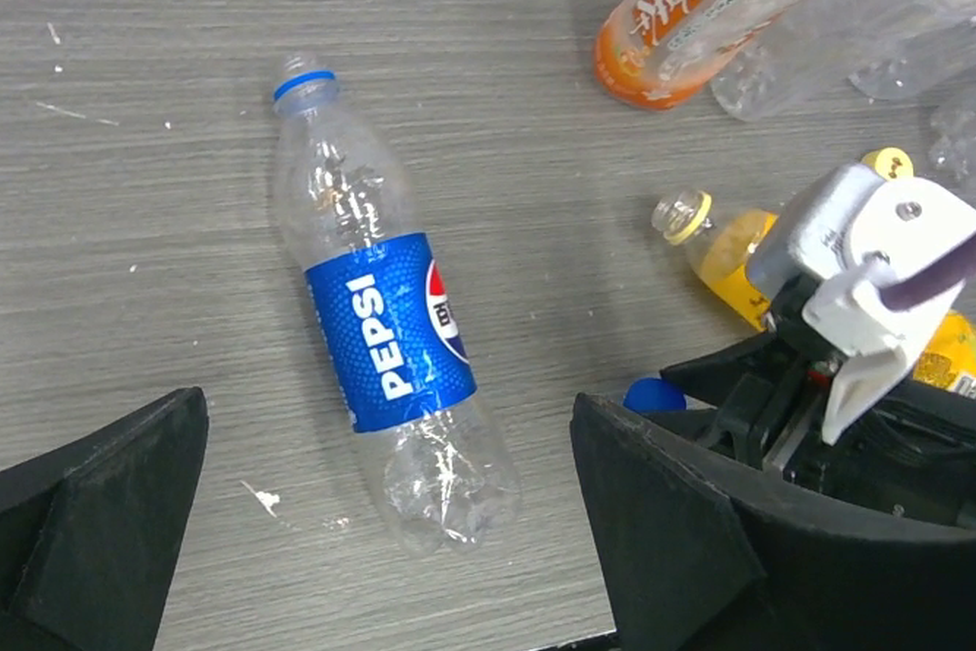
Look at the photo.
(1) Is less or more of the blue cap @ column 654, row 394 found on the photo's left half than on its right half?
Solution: less
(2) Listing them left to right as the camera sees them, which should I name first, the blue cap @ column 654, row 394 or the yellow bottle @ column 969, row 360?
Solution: the blue cap
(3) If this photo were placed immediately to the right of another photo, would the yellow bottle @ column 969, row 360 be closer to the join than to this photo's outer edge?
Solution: no
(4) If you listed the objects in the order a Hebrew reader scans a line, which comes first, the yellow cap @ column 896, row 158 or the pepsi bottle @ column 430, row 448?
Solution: the yellow cap
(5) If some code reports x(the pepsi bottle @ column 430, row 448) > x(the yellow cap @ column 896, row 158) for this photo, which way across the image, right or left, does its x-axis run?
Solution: left
